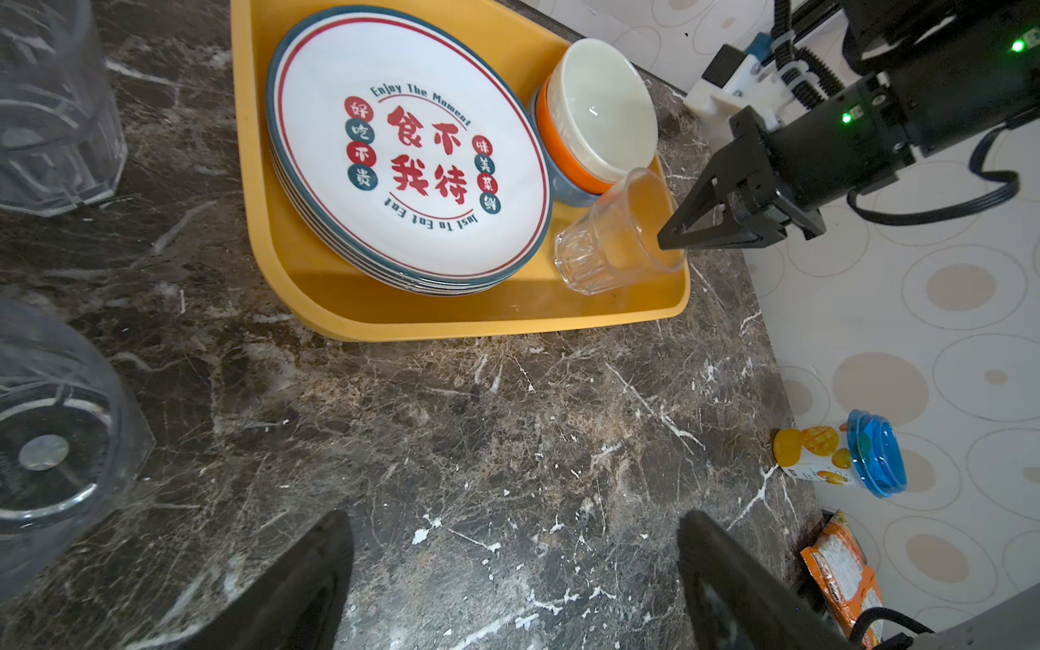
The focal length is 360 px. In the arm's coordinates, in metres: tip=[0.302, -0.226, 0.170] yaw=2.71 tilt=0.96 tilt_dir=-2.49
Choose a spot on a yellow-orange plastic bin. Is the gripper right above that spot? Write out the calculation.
Yellow-orange plastic bin: pixel (450, 326)
Going straight down, the gripper lands at: (364, 496)
Gap right in the image ~ 0.017 m
Gap up in the image ~ 0.083 m
Image right, in the arm's axes = (cos(yaw), sin(yaw)) = (cos(2.71), sin(2.71)) = (-0.908, 0.418)
Image up, in the arm's axes = (-sin(yaw), cos(yaw)) = (-0.418, -0.908)
Move = gap right * image right + gap up * image up = 0.017 * (-0.908, 0.418) + 0.083 * (-0.418, -0.908) = (-0.050, -0.068) m
New position = tip + move = (0.302, -0.226) + (-0.050, -0.068) = (0.252, -0.294) m
Length of the move = sqrt((-0.050)**2 + (-0.068)**2) = 0.084 m
Lined up (within 0.02 m)? 0.084 >= 0.02, so no
